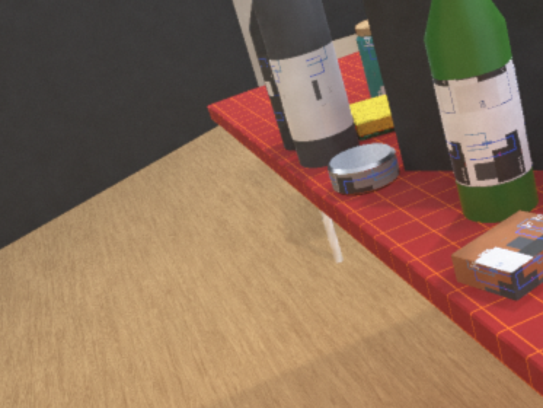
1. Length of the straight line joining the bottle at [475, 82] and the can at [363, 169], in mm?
approximately 229 mm
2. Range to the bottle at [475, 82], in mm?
approximately 726 mm
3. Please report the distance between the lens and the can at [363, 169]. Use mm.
approximately 929 mm
